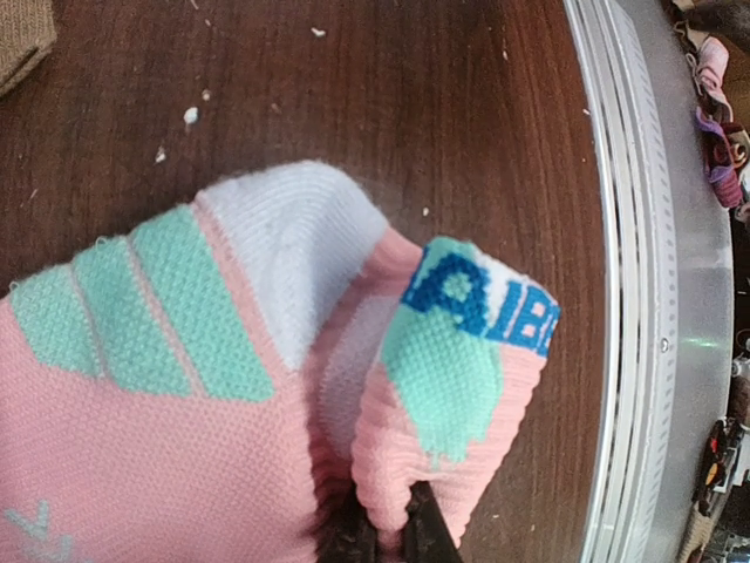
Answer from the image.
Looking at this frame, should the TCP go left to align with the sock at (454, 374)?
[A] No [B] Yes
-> A
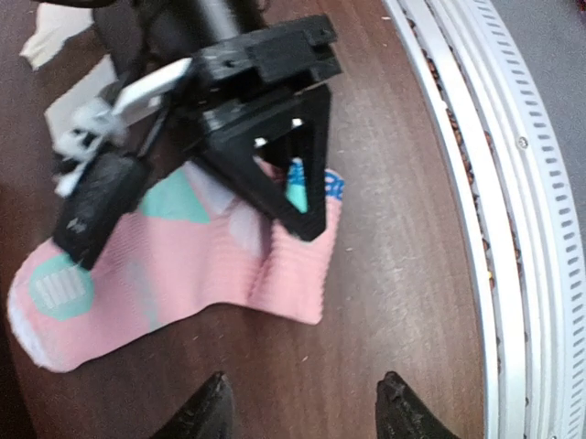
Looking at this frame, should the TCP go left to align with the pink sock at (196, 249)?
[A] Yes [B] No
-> A
